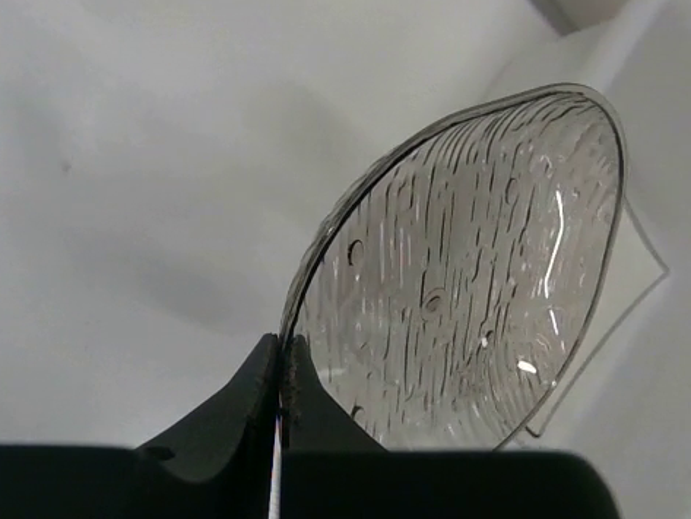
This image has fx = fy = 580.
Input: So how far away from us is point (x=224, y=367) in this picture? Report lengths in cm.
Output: Somewhere near 38.6 centimeters.
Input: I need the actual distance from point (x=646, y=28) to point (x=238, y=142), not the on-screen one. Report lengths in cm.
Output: I get 24.6 centimeters.
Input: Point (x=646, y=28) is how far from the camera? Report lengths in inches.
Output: It's roughly 13.5 inches from the lens.
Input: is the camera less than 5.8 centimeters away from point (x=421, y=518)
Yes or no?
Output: Yes
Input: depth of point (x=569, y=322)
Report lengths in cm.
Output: The depth is 20.9 centimeters.
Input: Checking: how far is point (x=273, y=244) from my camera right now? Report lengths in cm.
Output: That's 38.6 centimeters.
